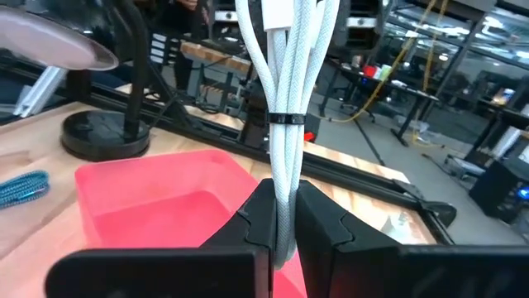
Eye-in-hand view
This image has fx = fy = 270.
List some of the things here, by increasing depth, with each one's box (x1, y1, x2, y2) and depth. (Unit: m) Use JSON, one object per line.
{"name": "black desk lamp", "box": [0, 0, 150, 161], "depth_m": 0.244}
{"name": "teal braided cable", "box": [0, 171, 50, 209], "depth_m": 0.298}
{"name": "pink plastic bin", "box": [75, 150, 306, 298], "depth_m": 0.371}
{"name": "black computer tower", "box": [469, 158, 529, 223], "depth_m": 2.628}

